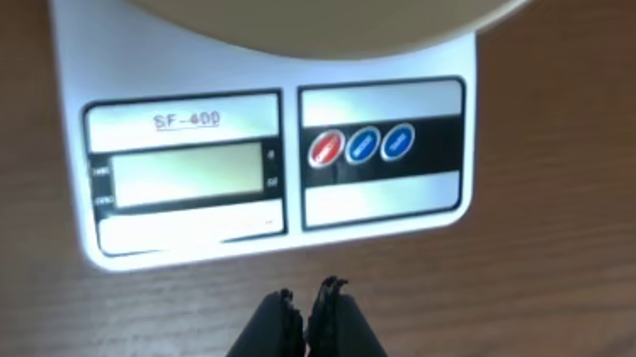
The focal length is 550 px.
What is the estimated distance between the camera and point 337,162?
0.21 meters

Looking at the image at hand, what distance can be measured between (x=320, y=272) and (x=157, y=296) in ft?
0.21

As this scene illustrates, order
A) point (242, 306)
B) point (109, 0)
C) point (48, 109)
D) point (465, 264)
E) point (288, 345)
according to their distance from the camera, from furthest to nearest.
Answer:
point (465, 264)
point (242, 306)
point (48, 109)
point (109, 0)
point (288, 345)

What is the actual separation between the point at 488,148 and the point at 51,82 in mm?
180

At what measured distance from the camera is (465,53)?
0.21m

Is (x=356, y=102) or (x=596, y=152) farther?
(x=596, y=152)

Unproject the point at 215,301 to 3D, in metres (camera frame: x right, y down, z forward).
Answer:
(-0.041, 0.048, 0.223)

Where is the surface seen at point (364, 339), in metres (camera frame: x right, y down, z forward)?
(0.006, 0.021, 0.076)

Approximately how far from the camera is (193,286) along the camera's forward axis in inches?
8.64

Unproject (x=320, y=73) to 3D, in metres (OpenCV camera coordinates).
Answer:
(0.001, -0.038, 0.198)

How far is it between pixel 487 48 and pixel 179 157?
139mm

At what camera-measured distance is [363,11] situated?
135 millimetres

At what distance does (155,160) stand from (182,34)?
0.04m

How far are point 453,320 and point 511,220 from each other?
0.171 ft

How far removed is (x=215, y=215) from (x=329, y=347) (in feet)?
0.44

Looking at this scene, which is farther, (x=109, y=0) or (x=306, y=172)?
(x=306, y=172)

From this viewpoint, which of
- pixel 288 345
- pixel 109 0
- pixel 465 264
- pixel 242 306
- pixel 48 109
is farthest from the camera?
pixel 465 264

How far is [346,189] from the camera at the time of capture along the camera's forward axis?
0.701ft

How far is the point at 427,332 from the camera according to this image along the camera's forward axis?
25.1 centimetres

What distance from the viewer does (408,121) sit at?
0.21 meters

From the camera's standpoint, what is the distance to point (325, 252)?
23.2 cm

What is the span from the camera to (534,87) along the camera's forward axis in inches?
9.73

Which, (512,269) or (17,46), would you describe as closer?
(17,46)
